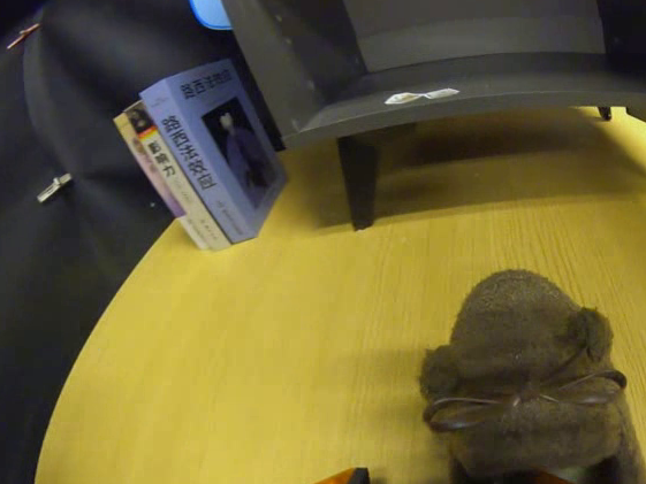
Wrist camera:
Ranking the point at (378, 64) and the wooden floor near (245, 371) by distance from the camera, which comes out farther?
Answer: point at (378, 64)
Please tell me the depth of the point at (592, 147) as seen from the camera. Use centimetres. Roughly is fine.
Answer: 36
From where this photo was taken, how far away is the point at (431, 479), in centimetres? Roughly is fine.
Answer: 15
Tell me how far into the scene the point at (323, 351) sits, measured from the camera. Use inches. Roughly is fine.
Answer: 10
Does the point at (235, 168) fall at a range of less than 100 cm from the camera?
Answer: Yes.
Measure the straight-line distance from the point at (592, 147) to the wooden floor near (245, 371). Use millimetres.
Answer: 459
